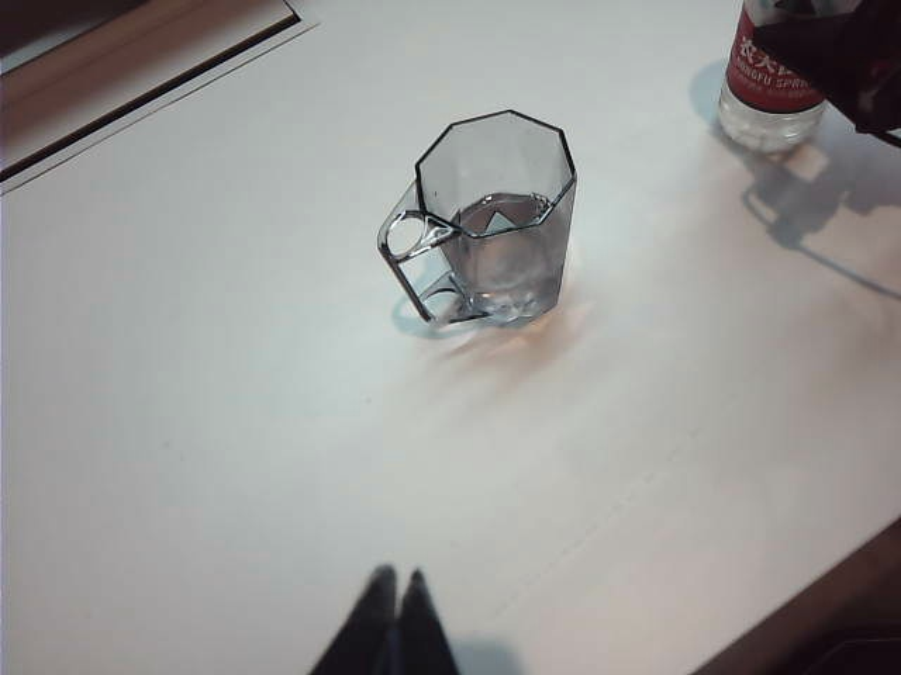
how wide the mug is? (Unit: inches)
4 in
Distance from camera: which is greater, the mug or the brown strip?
The brown strip
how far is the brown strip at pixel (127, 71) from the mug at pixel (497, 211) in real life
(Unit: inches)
16 in
